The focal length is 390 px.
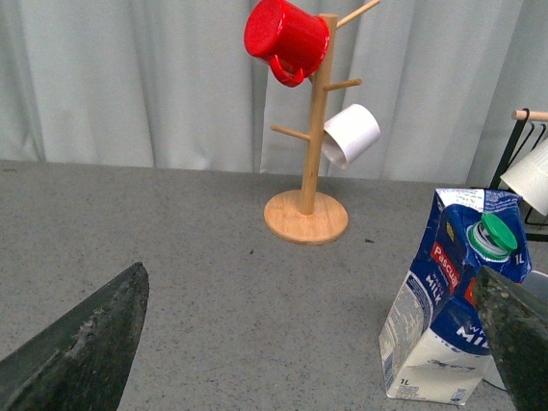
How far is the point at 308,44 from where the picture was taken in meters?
0.409

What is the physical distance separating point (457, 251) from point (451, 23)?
1.443ft

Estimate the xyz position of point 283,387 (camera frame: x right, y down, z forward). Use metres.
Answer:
(0.009, 0.172, 0.362)

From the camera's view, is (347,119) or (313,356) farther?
(347,119)

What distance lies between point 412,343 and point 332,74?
0.434m

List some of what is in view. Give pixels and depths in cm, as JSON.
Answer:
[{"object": "red mug", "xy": [287, 37], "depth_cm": 39.1}, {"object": "light brown wooden tree", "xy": [307, 163], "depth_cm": 53.3}]

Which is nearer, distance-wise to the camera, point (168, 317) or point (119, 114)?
point (168, 317)

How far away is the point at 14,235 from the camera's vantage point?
52.5cm

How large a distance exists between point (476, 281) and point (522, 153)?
603mm

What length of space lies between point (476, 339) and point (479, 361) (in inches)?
1.44

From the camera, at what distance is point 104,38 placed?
0.580 m

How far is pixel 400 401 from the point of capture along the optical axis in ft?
1.179

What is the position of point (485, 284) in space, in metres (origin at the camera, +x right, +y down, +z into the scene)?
(0.053, 0.020, 0.095)

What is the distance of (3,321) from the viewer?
1.329ft

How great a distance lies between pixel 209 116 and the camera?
25.58 inches

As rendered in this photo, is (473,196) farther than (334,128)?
No

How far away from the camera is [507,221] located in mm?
276

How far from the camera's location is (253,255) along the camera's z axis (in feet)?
1.696
